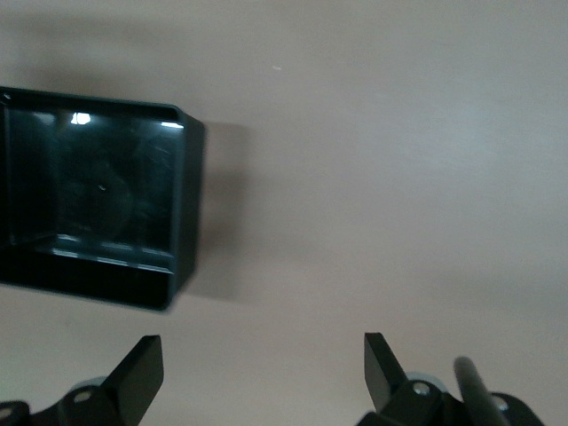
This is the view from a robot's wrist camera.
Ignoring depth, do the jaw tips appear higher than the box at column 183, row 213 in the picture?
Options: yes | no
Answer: no
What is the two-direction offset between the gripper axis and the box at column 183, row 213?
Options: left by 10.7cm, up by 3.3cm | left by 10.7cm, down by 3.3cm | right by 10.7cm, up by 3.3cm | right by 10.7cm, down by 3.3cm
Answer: left by 10.7cm, up by 3.3cm
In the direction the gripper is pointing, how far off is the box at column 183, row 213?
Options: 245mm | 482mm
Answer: 245mm
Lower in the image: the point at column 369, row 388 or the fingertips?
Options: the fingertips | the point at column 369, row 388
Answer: the point at column 369, row 388
